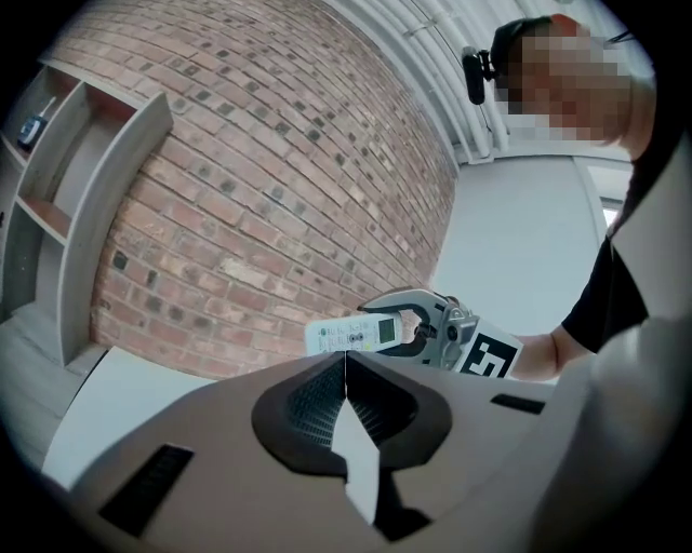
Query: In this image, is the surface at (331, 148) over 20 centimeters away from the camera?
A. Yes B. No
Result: A. Yes
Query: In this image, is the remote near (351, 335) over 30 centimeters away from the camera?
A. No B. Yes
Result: A. No
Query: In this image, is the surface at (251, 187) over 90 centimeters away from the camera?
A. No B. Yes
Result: A. No
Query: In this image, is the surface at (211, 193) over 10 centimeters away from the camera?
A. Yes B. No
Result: A. Yes
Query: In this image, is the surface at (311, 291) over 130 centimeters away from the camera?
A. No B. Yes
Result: A. No
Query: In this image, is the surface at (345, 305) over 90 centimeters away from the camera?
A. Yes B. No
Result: B. No
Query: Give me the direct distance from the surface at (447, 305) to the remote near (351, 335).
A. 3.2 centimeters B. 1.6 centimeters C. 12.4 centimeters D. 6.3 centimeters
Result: C. 12.4 centimeters
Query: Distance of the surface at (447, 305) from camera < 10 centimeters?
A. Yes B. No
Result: B. No
